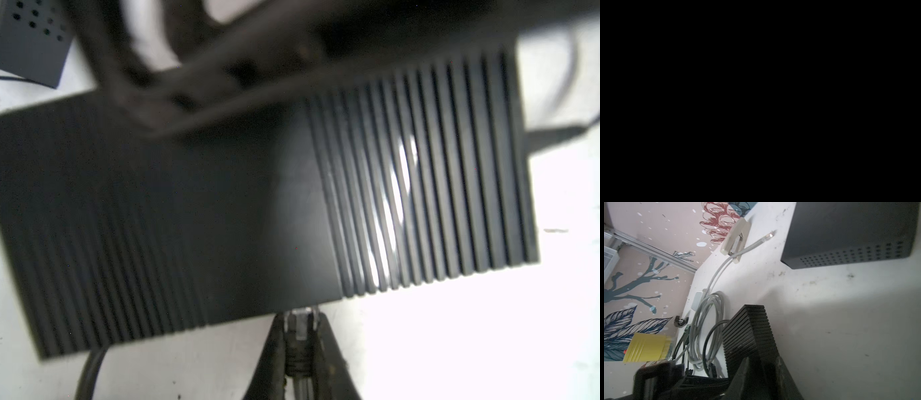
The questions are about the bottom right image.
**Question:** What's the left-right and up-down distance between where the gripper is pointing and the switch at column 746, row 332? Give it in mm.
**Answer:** 14 millimetres left / 14 millimetres up

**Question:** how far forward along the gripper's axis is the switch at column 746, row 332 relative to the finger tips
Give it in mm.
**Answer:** 20 millimetres

